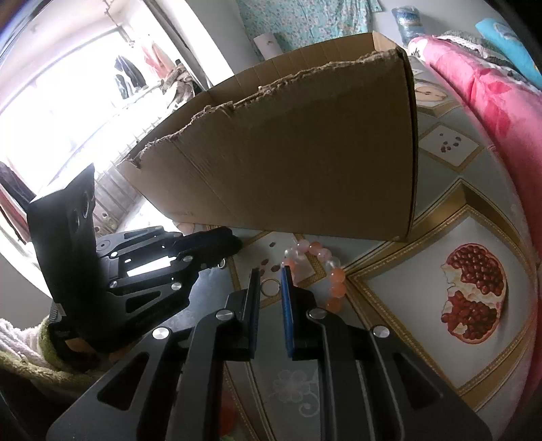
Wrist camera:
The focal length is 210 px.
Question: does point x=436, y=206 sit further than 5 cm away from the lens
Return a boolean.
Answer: true

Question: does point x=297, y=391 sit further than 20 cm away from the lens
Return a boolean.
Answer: false

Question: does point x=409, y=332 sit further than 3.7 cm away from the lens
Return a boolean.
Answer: true

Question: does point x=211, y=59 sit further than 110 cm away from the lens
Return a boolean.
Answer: true

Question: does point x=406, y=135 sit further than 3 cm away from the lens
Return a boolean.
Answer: true

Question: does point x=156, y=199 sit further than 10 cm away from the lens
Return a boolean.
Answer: true

